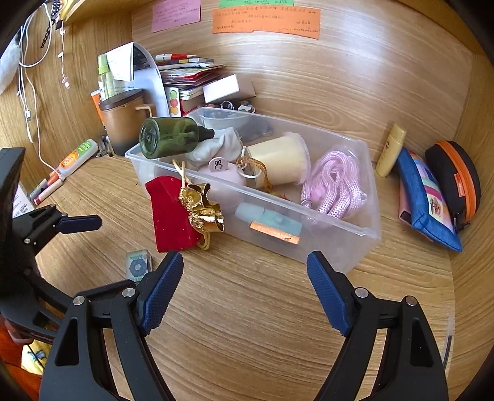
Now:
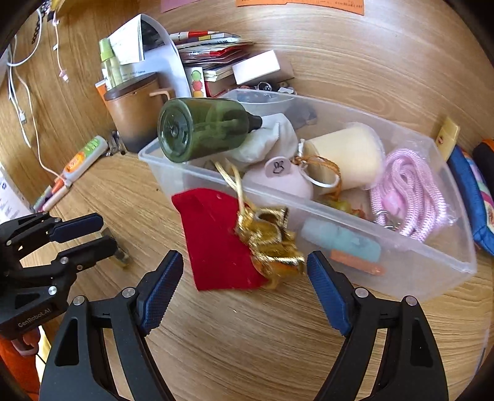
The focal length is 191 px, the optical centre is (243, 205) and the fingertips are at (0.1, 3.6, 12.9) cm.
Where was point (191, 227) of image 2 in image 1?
[156, 205]
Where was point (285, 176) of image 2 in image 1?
[224, 171]
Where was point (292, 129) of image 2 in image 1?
[237, 139]
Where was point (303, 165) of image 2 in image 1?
[242, 165]
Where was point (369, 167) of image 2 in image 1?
[293, 165]
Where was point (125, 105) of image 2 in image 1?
[116, 116]
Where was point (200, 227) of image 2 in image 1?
[162, 204]
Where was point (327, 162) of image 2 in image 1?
[256, 161]
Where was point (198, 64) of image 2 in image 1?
[175, 85]
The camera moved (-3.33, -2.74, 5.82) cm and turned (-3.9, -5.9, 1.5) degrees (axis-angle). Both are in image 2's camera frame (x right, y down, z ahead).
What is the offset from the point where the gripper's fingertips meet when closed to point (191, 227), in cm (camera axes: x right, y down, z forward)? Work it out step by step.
Match in image 1: (156, 205)
Lens distortion: small
Corrected for the turn = (156, 205) rotated by (3.9, 5.9, -1.5) degrees = (178, 194)
Disparity in y = 194 − 227 = -33 px
Pixels from centre = 194 − 205 = -11 px
Depth = (focal length × move down − pixels from centre × move ahead) / disparity = (191 × (-2.74) − (-11) × 5.82) / (-33) = (-523.34 − (-64.02)) / (-33) = -459.32 / (-33) = 13.9 cm
Right of the camera ≈ -3.9 cm
Down from the camera ≈ 1.7 cm
From the fingertips = (right, down, depth) − fingertips = (-3.9, 1.7, 13.9) − (0.1, 3.6, 12.9) = (-4.0, -1.9, 1.0) cm
Would the fingertips close on that exact spot? maybe
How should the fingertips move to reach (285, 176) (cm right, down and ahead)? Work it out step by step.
Match in image 1: (224, 171)
Lens distortion: small
Corrected for the turn = (224, 171) rotated by (3.9, 5.9, -1.5) degrees = (243, 158)
Disparity in x = 243 − 285 = -42 px
Pixels from centre = 243 − 243 = 0 px
Depth = (focal length × move right − pixels from centre × move ahead) / disparity = (191 × (-3.33) − 0 × 5.82) / (-42) = (-636.03 − 0) / (-42) = -636.03 / (-42) = 15.1 cm
Right of the camera = (x − centre x) × depth / focal length = (285 − 243) × 15.1 / 191 = 3.3 cm
Down from the camera = (y − centre y) × depth / focal length = (176 − 205) × 15.1 / 191 = -2.3 cm
From the fingertips = (right, down, depth) − fingertips = (3.3, -2.3, 15.1) − (0.1, 3.6, 12.9) = (3.2, -5.9, 2.2) cm
Would the fingertips close on that exact spot? no
